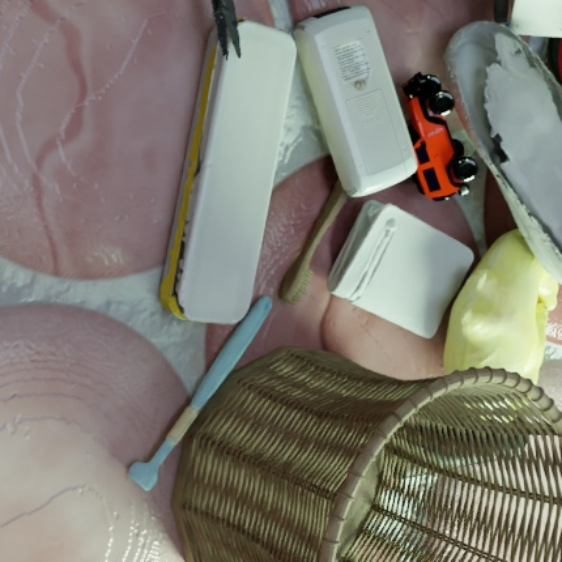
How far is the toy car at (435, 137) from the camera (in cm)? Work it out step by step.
Opposite edges: (419, 72), (452, 197)
Real span ≈ 10.1 cm
Apparent span = √((452 - 419)² + (197 - 72)²) = 129 px
Focal length ≈ 1200 px
Distance = focal length · real span / apparent span = 1200 · 10.1 / 129 = 94.0 cm
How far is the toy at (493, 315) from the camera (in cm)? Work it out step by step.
Opposite edges: (517, 230), (487, 367)
Real span ≈ 11.6 cm
Apparent span = √((517 - 487)² + (367 - 230)²) = 140 px
Distance = focal length · real span / apparent span = 1200 · 11.6 / 140 = 99.4 cm
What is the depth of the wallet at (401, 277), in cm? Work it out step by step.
Opposite edges: (346, 239), (457, 294)
Real span ≈ 9.7 cm
Apparent span = √((457 - 346)² + (294 - 239)²) = 124 px
Distance = focal length · real span / apparent span = 1200 · 9.7 / 124 = 93.9 cm
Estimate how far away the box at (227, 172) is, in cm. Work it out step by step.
Opposite edges: (260, 23), (200, 323)
Real span ≈ 21.1 cm
Apparent span = √((260 - 200)² + (323 - 23)²) = 306 px
Distance = focal length · real span / apparent span = 1200 · 21.1 / 306 = 82.7 cm
